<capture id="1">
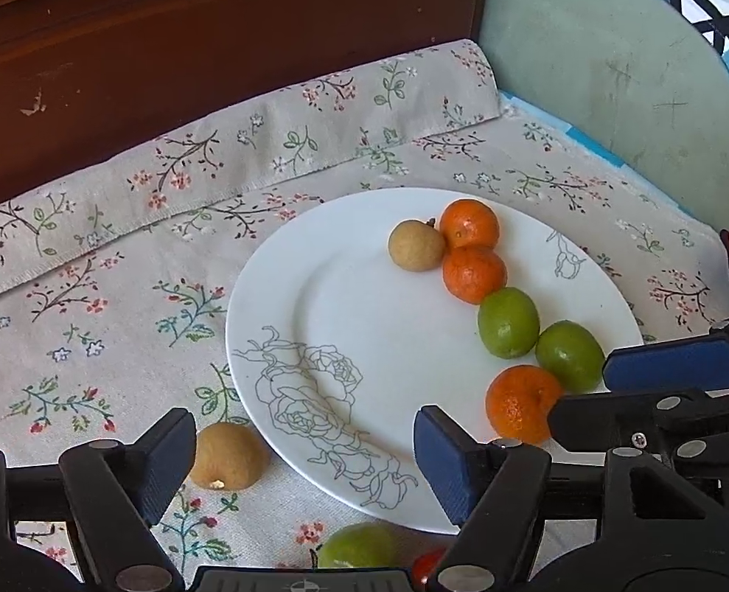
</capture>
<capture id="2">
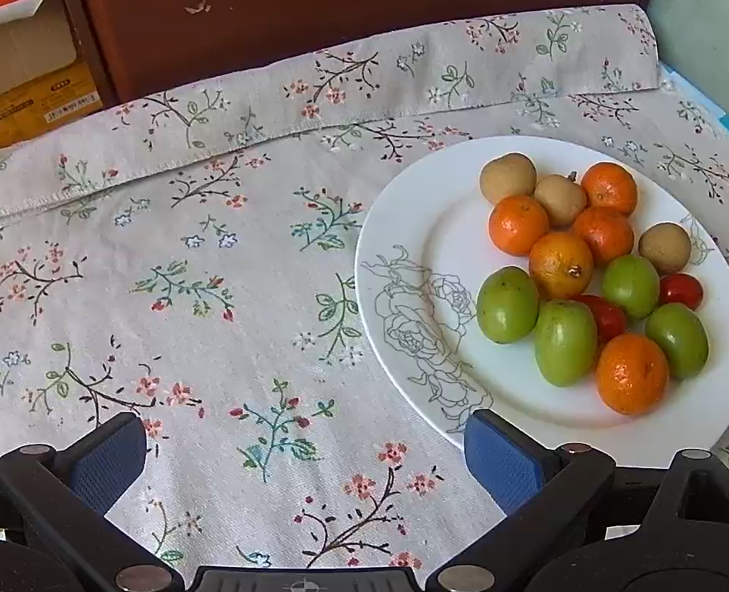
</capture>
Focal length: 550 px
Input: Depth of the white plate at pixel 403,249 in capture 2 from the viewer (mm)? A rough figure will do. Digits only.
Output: 259
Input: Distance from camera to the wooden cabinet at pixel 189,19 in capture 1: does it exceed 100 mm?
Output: Yes
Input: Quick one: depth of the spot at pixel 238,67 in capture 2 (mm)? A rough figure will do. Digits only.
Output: 321
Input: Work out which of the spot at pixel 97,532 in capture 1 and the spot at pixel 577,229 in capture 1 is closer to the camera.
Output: spot at pixel 97,532 in capture 1
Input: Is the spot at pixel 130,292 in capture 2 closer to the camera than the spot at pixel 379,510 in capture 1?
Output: No
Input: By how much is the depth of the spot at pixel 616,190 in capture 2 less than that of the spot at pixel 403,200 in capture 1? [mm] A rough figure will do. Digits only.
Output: 56
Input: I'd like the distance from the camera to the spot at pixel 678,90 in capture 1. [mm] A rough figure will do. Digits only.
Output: 347
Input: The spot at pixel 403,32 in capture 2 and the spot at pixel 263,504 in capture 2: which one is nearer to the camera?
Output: spot at pixel 263,504 in capture 2
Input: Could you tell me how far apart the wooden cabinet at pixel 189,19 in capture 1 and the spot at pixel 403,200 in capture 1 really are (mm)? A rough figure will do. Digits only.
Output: 168
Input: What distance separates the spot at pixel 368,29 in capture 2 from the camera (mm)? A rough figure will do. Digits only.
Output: 332
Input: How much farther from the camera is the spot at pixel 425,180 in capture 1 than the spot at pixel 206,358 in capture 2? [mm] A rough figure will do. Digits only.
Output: 122
